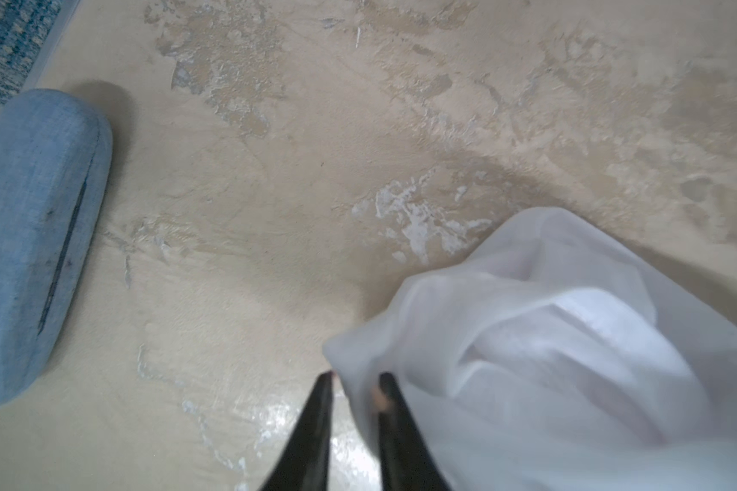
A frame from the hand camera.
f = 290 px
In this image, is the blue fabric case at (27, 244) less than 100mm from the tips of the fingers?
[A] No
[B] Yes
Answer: A
